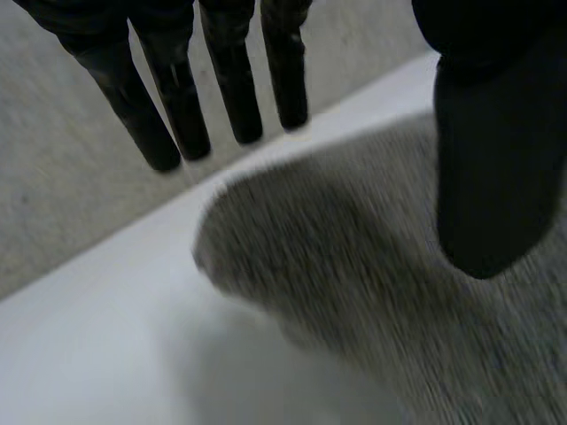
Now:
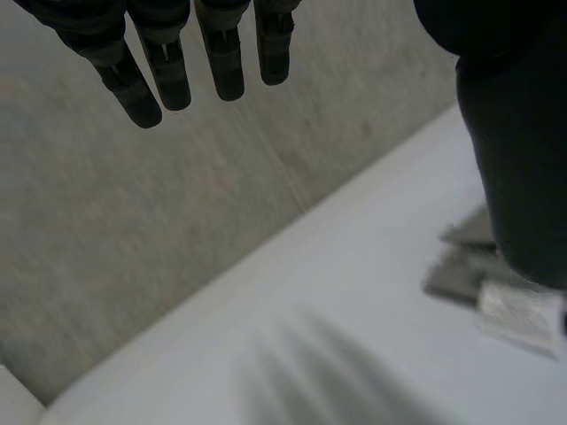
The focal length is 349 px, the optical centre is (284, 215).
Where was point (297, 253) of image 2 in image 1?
[173, 242]
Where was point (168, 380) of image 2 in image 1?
out of view
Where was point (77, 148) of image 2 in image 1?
out of view
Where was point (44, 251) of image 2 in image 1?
out of view
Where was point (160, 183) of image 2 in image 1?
out of view
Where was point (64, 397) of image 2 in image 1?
out of view
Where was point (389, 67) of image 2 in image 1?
[310, 25]
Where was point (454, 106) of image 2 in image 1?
[373, 85]
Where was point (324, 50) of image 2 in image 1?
out of view
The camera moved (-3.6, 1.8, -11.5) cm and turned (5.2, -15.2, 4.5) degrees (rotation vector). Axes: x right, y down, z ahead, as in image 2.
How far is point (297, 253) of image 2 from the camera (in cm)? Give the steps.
Match in image 1: (173, 242)
Lens distortion: small
Corrected for the turn = (173, 242) rotated by (-5.2, 15.2, -4.5) degrees = (272, 277)
Shift in x = 272 - 297 = -25 px
Pixels from centre = 272 - 284 = -12 px
Depth = (focal length · move right - pixels from centre · move ahead) / shift = (349 · (-3.6) - (-12) · (-11.5)) / (-25) = (-1256.4 - 138) / (-25) = -1394.4 / (-25) = 55.8 cm
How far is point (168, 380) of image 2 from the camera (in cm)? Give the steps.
Match in image 1: out of view, so can't triangulate
Estimated depth ≈ 41.9 cm
